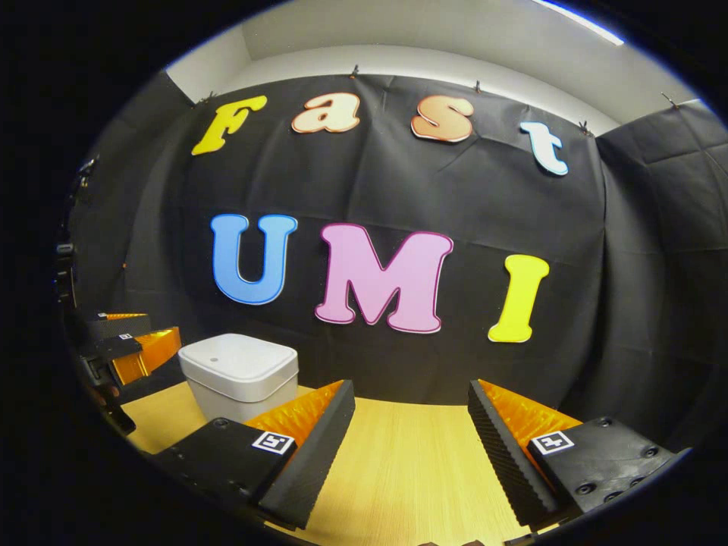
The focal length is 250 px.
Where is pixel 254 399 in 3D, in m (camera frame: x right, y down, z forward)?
(-0.183, 0.218, 0.305)

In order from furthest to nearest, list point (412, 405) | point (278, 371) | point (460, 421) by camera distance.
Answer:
point (412, 405)
point (460, 421)
point (278, 371)

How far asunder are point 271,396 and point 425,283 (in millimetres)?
485

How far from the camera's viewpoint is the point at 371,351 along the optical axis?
0.683m

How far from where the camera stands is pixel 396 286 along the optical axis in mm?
644

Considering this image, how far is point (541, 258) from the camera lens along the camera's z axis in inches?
23.48

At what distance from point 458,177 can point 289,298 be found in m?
0.634

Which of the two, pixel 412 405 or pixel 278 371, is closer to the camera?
pixel 278 371

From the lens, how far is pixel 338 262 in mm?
654

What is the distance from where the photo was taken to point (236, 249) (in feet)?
2.211

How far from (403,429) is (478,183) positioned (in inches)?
32.78

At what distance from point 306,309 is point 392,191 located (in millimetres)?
446

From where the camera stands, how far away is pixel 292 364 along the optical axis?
445 mm

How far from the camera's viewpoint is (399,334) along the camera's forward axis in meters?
0.664

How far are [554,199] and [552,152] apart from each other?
0.234m

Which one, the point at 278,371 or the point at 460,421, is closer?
the point at 278,371

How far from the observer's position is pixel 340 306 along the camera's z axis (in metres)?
0.669

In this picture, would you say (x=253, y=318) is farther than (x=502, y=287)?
Yes

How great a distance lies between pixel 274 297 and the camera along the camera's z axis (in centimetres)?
68.9

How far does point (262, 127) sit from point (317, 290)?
65.4 centimetres

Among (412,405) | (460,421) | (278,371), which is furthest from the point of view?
(412,405)

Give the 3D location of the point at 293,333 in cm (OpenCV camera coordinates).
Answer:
(-22.0, 20.5, 70.2)

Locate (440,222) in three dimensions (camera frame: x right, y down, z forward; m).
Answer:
(0.206, -0.158, 0.623)
